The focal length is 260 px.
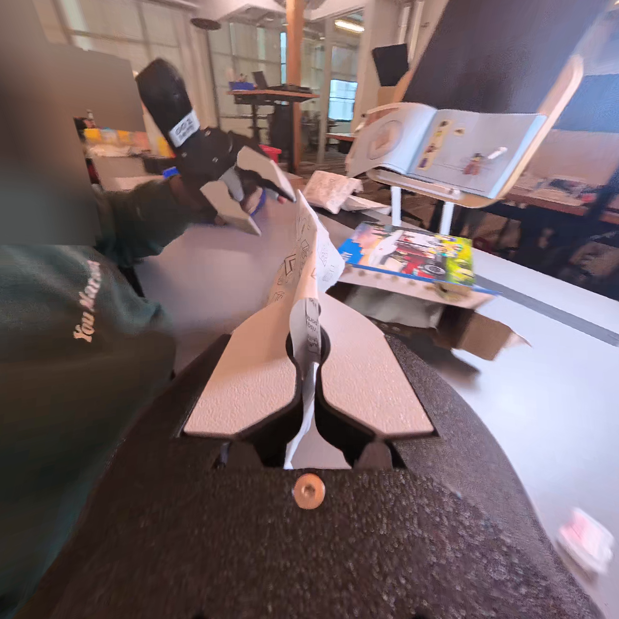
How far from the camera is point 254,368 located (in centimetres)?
8.2

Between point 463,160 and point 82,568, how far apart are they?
632 millimetres

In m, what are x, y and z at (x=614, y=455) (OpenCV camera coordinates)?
(0.317, 0.152, 0.270)

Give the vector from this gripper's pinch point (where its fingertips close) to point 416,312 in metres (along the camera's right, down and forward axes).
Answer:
(0.159, 0.013, 0.242)

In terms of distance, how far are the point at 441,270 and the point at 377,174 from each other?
0.336 metres

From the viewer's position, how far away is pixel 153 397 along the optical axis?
0.883 feet

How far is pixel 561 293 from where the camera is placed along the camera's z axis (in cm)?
52.9

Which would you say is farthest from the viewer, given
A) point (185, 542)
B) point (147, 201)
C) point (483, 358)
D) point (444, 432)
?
point (147, 201)

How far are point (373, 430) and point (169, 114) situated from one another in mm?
349

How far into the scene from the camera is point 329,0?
178.11 inches

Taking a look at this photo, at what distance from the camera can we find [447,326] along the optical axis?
1.254 feet

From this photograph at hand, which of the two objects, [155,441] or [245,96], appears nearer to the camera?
[155,441]

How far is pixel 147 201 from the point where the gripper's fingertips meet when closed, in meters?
0.398

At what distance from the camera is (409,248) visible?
47.1cm

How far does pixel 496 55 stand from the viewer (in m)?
0.454

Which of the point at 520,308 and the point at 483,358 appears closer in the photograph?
the point at 483,358

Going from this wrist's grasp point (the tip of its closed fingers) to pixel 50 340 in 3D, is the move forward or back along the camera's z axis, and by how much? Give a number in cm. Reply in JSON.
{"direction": "forward", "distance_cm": 6.7}

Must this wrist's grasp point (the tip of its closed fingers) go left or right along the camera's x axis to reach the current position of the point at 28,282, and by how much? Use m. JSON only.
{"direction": "left", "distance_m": 0.237}

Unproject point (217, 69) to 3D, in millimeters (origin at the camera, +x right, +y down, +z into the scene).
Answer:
(-1720, -4480, 4854)

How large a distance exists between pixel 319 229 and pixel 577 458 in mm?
359

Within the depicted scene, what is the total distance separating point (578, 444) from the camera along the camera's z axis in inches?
10.91

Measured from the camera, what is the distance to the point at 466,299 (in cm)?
27.4

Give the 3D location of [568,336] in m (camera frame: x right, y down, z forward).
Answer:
(0.420, 0.043, 0.421)

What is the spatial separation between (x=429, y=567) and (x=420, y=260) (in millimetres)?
439

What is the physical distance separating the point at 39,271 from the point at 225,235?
47.4 centimetres

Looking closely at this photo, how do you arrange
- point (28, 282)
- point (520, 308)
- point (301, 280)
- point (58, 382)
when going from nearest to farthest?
point (301, 280)
point (58, 382)
point (28, 282)
point (520, 308)

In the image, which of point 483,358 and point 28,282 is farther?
point 483,358
